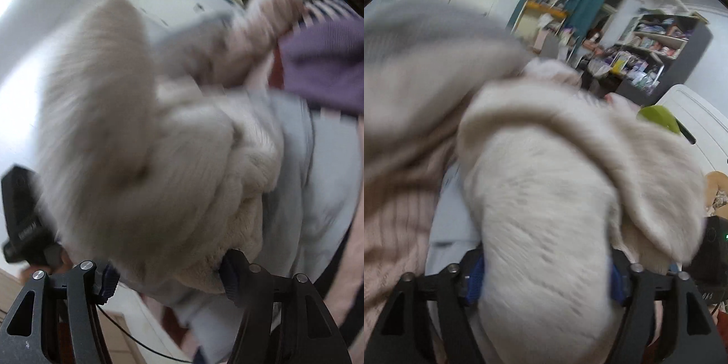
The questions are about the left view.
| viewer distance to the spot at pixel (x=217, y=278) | 89 millimeters |
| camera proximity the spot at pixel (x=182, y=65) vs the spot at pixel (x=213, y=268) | The spot at pixel (x=213, y=268) |
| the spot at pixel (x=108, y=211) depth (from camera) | 64 millimeters |
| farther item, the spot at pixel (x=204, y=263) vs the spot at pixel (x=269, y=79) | The spot at pixel (x=269, y=79) |
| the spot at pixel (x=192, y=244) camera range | 77 millimeters |
